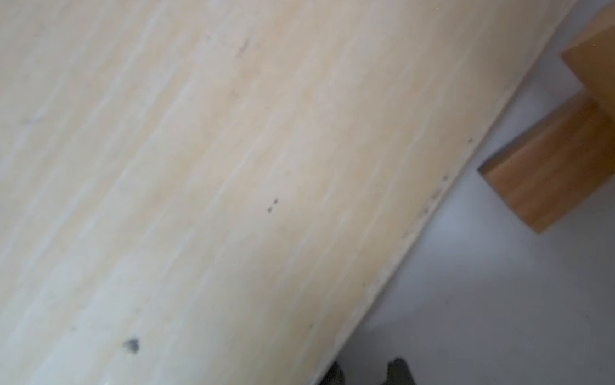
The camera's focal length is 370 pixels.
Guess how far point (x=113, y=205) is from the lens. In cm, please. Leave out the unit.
9.3
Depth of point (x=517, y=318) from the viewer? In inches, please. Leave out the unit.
3.8
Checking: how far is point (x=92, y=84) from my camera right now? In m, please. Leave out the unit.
0.092
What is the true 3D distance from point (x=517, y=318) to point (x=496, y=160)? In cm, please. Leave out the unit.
4.3
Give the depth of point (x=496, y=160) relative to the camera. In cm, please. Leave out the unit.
8.9
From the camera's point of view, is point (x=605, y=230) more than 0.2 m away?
no
